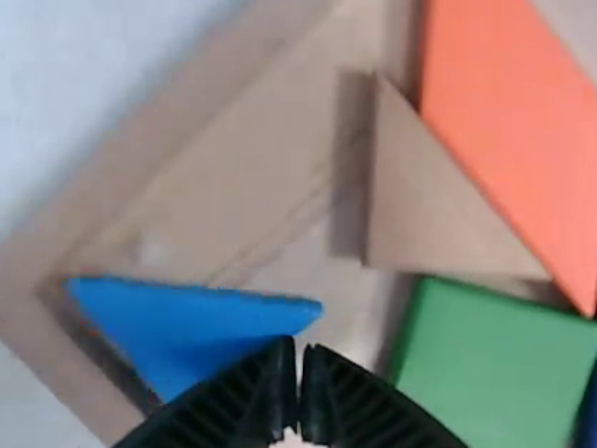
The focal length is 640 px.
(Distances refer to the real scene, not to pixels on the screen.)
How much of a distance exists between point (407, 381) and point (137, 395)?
52 millimetres

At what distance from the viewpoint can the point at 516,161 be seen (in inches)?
4.40

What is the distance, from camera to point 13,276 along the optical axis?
120mm

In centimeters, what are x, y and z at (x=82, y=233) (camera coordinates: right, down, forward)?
(-3.9, 0.2, 11.9)

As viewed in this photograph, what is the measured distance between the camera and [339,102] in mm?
117

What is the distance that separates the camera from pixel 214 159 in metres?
0.120

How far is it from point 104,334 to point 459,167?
0.072m

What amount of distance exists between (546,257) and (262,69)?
0.199ft

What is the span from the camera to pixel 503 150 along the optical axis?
11.2 cm

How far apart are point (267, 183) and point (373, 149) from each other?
2.0 cm

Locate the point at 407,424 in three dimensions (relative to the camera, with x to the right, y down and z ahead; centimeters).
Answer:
(1.7, 3.1, 9.7)

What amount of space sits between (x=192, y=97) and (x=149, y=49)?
1.2 centimetres

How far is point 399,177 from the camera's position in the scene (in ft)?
0.375

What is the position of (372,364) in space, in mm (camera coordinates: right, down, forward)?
(14, 28, 125)

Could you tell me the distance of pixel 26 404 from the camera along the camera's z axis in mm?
129

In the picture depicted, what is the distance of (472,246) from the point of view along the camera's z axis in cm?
11.5

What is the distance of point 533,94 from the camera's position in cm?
11.0

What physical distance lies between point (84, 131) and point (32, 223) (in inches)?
0.75
